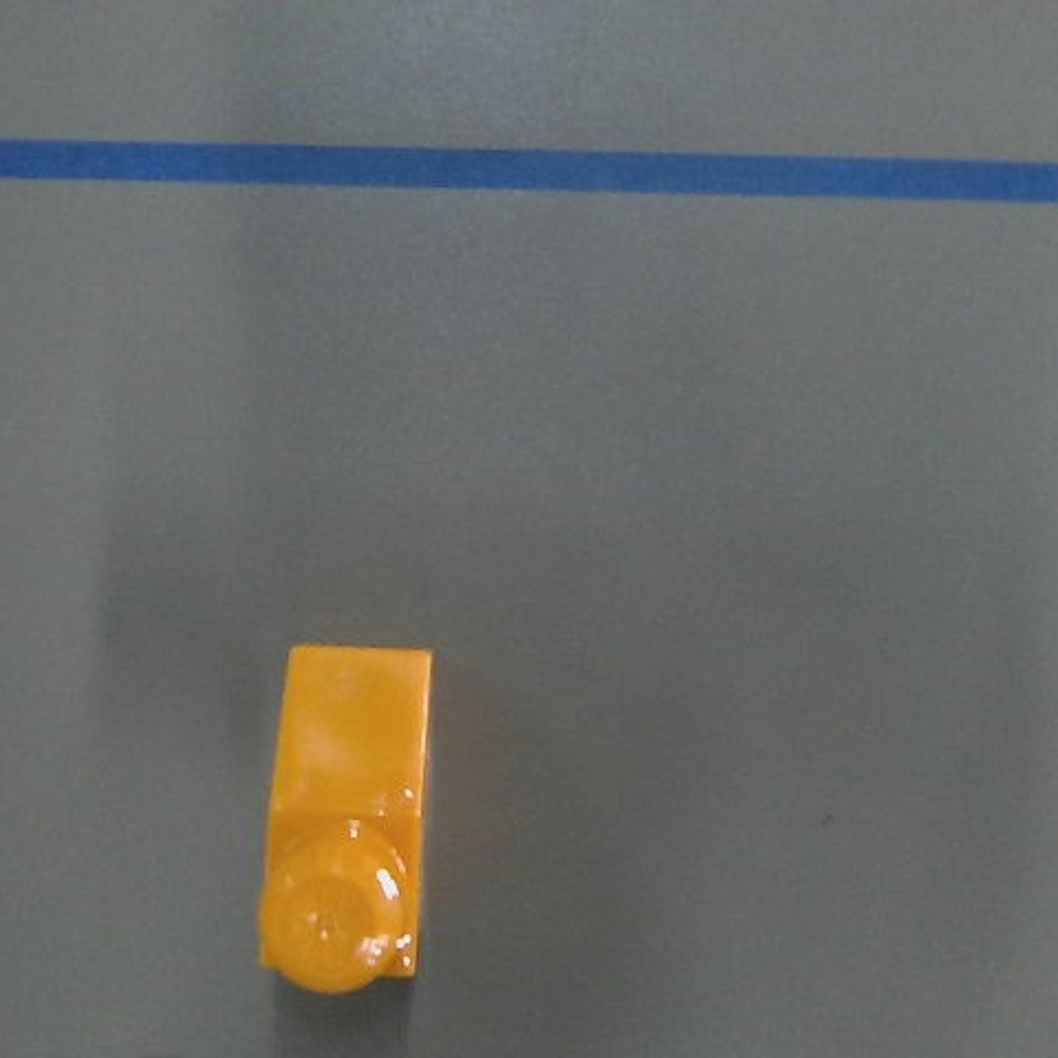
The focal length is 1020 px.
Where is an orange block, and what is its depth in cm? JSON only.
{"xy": [340, 902], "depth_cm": 18.6}
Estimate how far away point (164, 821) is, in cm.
24.2
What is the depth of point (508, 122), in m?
0.253
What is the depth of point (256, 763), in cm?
24.2
